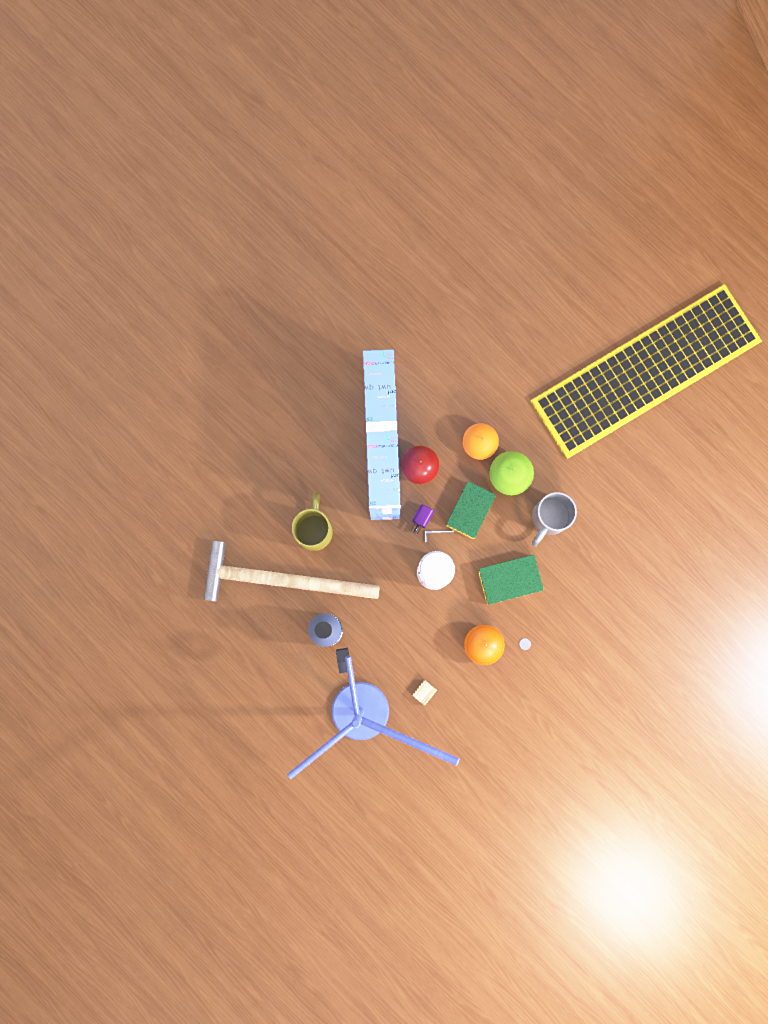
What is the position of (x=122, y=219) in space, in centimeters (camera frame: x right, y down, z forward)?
(-50.5, -56.5, 217.2)

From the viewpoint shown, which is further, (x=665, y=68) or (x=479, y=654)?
(x=665, y=68)

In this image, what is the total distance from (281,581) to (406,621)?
9.57 inches

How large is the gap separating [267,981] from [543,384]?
120.6 cm

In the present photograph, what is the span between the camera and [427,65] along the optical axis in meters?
2.20

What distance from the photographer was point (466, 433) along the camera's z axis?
207.9 cm

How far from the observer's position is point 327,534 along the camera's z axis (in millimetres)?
2015

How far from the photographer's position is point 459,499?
208.2 centimetres

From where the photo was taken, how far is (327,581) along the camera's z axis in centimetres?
207.4

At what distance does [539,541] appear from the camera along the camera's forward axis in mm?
2035

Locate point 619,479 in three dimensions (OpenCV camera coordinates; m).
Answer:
(0.443, -0.061, 2.114)

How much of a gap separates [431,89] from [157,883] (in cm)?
158.9

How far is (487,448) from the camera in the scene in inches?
81.30

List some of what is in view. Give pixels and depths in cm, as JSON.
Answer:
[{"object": "sponge", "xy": [470, 510], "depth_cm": 208.0}]

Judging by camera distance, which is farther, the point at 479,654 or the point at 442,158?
the point at 442,158

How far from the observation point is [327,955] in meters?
2.03

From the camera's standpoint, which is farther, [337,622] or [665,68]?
[665,68]

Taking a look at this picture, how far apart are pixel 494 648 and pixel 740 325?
77.3cm
